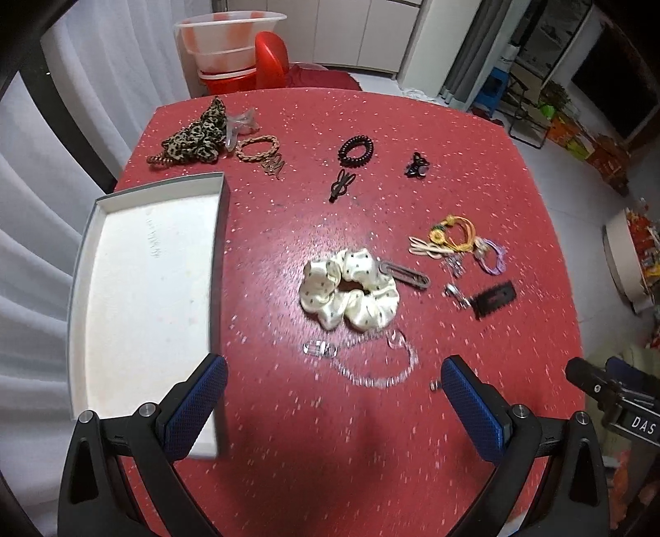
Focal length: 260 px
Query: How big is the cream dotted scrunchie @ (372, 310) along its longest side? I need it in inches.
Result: 3.8 in.
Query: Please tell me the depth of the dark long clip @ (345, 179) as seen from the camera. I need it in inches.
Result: 11.8 in.
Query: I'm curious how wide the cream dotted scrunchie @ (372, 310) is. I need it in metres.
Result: 0.067 m.
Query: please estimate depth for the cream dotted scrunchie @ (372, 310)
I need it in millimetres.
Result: 239 mm.
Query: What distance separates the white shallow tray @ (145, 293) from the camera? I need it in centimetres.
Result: 23.1 cm.
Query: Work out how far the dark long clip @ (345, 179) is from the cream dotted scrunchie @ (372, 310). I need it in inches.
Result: 6.6 in.
